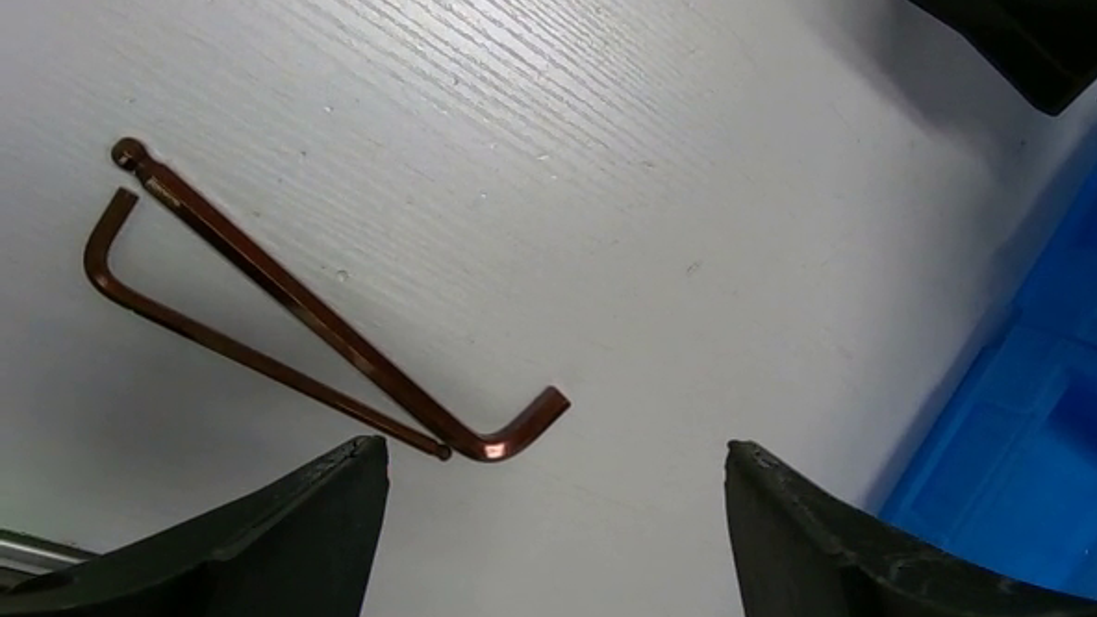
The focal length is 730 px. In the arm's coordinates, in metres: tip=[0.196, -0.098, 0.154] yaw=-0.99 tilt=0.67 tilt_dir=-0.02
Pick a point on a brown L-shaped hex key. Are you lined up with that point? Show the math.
Brown L-shaped hex key: at (162, 182)
Going straight down, the gripper lands at: (411, 300)
Offset right in the image ≈ -0.076 m
Offset up in the image ≈ 0.046 m
Image right, in the arm's axes = (cos(yaw), sin(yaw)) = (cos(-0.99), sin(-0.99)) = (0.549, -0.836)
Image up, in the arm's axes = (-sin(yaw), cos(yaw)) = (0.836, 0.549)
Move = offset right · image right + offset up · image up = -0.076 · (0.549, -0.836) + 0.046 · (0.836, 0.549) = (-0.003, 0.089) m
Target = tip + move = (0.196, -0.098) + (-0.003, 0.089) = (0.193, -0.009) m
Distance to move = √((-0.003)² + 0.089²) = 0.089 m
Lined up (within 0.02 m)? 0.089 ≥ 0.02, so no
